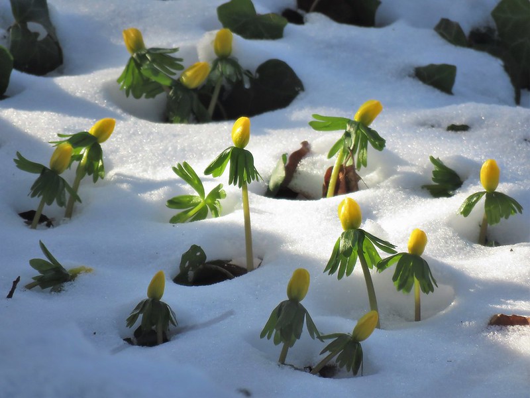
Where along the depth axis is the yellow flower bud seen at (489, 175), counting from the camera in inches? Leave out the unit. 24.5
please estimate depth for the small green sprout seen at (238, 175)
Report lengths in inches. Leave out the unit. 24.0
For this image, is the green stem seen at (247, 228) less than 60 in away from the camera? Yes
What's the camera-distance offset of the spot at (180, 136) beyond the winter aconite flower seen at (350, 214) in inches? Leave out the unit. 7.8
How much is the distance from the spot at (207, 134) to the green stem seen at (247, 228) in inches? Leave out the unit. 6.6
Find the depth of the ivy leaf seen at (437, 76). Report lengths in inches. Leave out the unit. 33.4
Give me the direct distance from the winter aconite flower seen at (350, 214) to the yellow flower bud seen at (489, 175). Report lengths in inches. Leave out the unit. 4.2
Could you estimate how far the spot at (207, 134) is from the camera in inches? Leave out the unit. 30.2
